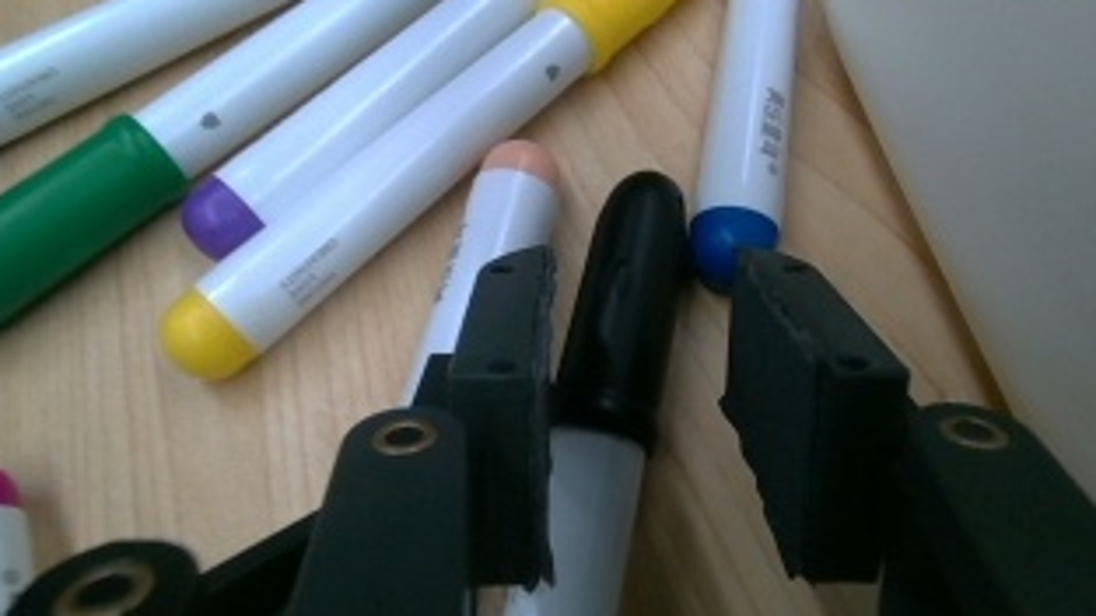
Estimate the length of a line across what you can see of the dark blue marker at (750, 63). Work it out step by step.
Physical size ≈ 1.4 cm
Edges: (718, 60), (791, 67)
Size in pixels = √((791 - 718)² + (67 - 60)²) = 73 px
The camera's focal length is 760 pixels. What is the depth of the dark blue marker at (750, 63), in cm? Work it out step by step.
Distance = focal length × physical size / size in pixels = 760 × 1.4 / 73 = 14.6 cm
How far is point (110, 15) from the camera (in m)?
0.14
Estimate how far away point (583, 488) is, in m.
0.09
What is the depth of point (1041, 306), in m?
0.10
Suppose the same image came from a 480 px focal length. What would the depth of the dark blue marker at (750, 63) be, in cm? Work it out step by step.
Distance = focal length × physical size / size in pixels = 480 × 1.4 / 73 = 9.2 cm
